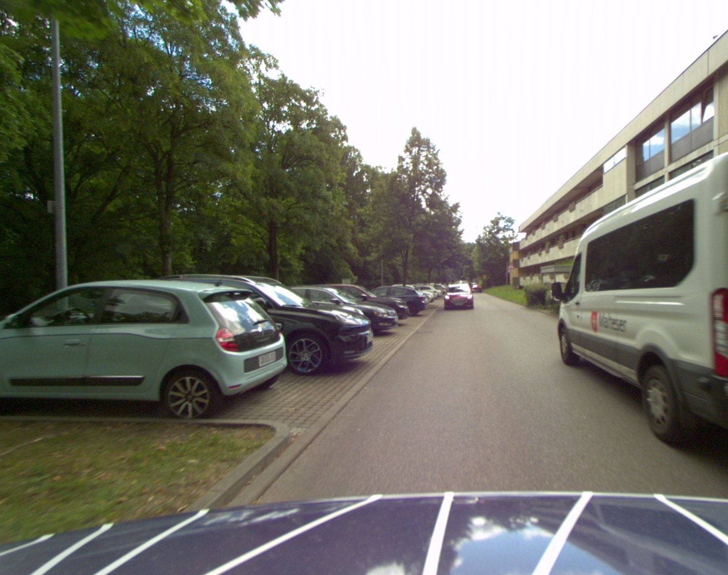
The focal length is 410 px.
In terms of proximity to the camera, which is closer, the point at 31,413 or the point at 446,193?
the point at 31,413

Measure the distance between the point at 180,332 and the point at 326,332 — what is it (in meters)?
2.48

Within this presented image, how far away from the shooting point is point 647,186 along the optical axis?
18138mm

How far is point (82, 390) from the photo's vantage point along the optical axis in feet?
16.7

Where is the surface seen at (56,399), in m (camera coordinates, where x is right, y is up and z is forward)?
(-3.14, -1.19, 5.17)

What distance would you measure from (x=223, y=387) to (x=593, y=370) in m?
4.69

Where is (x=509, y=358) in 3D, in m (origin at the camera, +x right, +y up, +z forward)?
(3.27, -1.58, 8.60)

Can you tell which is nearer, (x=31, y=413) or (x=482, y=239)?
(x=31, y=413)

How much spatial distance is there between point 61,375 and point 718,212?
638cm

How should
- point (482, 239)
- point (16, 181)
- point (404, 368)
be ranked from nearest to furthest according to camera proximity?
point (404, 368) < point (16, 181) < point (482, 239)

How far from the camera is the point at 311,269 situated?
53794 millimetres

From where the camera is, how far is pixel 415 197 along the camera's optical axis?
28.2 m

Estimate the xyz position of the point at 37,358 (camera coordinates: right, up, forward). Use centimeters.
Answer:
(-336, -77, 524)

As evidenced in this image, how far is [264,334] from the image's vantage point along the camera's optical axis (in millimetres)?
5837

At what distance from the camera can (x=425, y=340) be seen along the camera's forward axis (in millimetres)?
12165

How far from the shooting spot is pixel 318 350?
7.06 meters

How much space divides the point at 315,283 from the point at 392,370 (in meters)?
44.2

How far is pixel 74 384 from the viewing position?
5150mm

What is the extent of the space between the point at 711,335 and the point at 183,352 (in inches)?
194

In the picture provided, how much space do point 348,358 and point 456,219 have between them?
23777 mm

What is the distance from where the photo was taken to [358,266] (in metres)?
57.7

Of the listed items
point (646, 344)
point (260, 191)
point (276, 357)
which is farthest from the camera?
point (260, 191)

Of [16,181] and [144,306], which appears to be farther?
[16,181]
